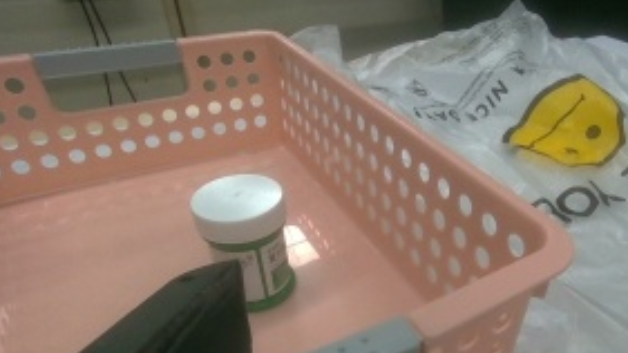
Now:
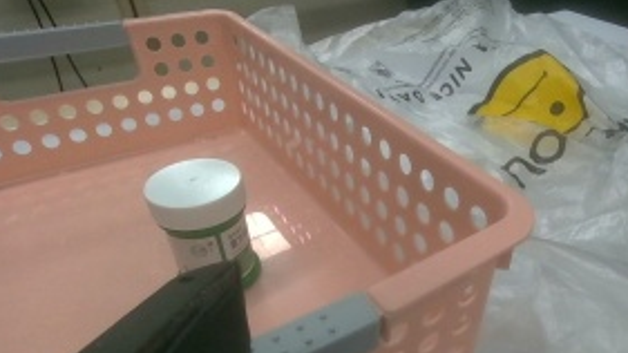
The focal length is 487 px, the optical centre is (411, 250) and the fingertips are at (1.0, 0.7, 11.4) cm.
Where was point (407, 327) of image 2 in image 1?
[442, 351]
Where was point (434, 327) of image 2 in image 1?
[468, 352]
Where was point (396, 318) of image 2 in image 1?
[434, 343]
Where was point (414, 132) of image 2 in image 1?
[452, 156]
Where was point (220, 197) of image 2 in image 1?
[262, 213]
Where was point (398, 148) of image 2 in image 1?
[437, 171]
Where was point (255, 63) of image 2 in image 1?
[299, 82]
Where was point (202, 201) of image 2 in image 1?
[246, 216]
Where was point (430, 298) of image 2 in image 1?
[468, 325]
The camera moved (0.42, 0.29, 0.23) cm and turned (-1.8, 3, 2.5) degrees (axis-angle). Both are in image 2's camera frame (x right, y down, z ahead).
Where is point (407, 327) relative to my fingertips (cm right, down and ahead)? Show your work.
Same point in image 1: (442, 351)
Lens distortion: small
Without the rotation = (442, 351) rotated by (1.8, -3, -2.5) degrees = (420, 334)
Shift in x = 420 - 407 = 13 px
Pixels from centre = 420 - 411 = 9 px
Depth = (focal length * move right - pixels from centre * move ahead) / shift = (487 * 0.42 - 9 * 0.23) / 13 = (204.54 - 2.07) / 13 = 202.47 / 13 = 15.6 cm
Right of the camera = (x - centre x) * depth / focal length = (407 - 411) * 15.6 / 487 = -0.1 cm
Down from the camera = (y - centre y) * depth / focal length = (327 - 250) * 15.6 / 487 = 2.5 cm
From the fingertips = (right, down, depth) - fingertips = (-0.1, 2.5, 15.6) - (1.0, 0.7, 11.4) = (-1.1, 1.8, 4.2) cm
If I closed now, would that point be between the fingertips? no
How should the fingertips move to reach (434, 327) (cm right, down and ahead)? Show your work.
Same point in image 1: (468, 352)
Lens distortion: small
Without the rotation = (468, 352) rotated by (1.8, -3, -2.5) degrees = (446, 334)
Shift in x = 446 - 434 = 12 px
Pixels from centre = 446 - 411 = 35 px
Depth = (focal length * move right - pixels from centre * move ahead) / shift = (487 * 0.42 - 35 * 0.23) / 12 = (204.54 - 8.05) / 12 = 196.49 / 12 = 16.4 cm
Right of the camera = (x - centre x) * depth / focal length = (434 - 411) * 16.4 / 487 = 0.8 cm
Down from the camera = (y - centre y) * depth / focal length = (327 - 250) * 16.4 / 487 = 2.6 cm
From the fingertips = (right, down, depth) - fingertips = (0.8, 2.6, 16.4) - (1.0, 0.7, 11.4) = (-0.2, 1.9, 5.0) cm
If I closed now, would that point be between the fingertips? no
